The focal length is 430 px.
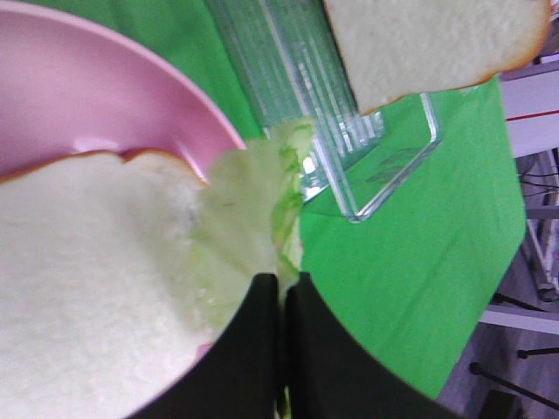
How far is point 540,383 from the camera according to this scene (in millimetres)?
2936

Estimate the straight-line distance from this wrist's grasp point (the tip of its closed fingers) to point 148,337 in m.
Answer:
0.076

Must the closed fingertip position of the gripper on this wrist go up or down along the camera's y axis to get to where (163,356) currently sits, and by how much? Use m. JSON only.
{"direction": "down", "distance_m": 0.036}

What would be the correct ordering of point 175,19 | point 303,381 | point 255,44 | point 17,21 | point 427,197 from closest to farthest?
1. point 303,381
2. point 17,21
3. point 175,19
4. point 255,44
5. point 427,197

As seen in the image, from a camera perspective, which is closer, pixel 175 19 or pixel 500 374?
pixel 175 19

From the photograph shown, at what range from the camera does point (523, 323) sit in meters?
1.773

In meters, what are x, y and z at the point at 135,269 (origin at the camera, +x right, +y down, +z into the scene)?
(-0.053, 0.030, 0.163)

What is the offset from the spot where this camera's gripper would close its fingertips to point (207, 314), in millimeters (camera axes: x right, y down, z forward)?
(-30, 21, 63)

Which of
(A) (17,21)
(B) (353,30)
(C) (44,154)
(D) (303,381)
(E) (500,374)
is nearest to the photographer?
(D) (303,381)

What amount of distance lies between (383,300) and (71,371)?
0.247 metres

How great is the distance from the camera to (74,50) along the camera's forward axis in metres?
0.161

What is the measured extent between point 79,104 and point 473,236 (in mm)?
430

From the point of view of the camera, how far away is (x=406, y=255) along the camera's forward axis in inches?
14.64

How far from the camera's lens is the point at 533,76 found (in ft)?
4.605

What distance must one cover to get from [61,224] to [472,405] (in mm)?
2547

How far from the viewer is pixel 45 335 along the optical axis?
0.144 meters

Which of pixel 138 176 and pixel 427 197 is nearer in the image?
pixel 138 176

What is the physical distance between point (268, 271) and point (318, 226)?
169 millimetres

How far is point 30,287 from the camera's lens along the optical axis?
5.50 inches

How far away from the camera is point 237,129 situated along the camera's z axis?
24.5cm

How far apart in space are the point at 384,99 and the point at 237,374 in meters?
0.271

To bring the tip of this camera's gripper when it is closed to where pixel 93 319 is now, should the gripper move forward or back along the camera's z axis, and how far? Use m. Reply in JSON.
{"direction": "forward", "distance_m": 0.033}

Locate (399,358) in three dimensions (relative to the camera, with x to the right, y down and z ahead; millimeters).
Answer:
(100, 137, 354)

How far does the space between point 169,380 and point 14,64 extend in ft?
0.441

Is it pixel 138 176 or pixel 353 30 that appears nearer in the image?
pixel 138 176

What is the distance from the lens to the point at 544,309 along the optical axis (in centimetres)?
289.9

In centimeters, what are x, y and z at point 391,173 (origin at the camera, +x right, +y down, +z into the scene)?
(7.6, -1.1, 28.7)
